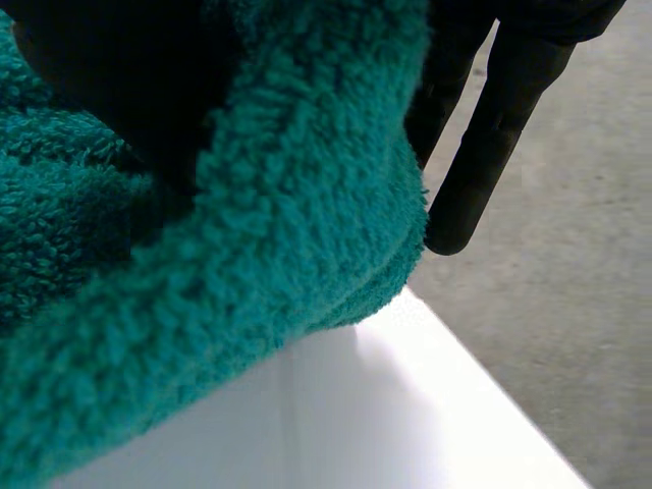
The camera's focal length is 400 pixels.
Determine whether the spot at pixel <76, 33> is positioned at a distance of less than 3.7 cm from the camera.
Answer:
no
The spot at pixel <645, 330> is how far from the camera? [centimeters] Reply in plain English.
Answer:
Roughly 61.1 cm from the viewpoint.
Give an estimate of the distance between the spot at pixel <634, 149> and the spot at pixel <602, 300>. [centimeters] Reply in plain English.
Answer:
About 21.8 cm apart.
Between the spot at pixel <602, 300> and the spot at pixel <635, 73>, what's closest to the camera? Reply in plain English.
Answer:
The spot at pixel <635, 73>, I think.
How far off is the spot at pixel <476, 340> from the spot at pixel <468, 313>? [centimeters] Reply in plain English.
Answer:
Best guess: 4.9 cm.
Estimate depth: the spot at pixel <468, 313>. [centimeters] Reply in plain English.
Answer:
It's roughly 56.7 cm from the lens.
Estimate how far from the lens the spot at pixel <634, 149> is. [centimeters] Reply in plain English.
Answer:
Estimated at 52.8 cm.
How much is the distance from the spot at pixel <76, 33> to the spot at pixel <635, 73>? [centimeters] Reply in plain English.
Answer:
Straight line: 64.1 cm.
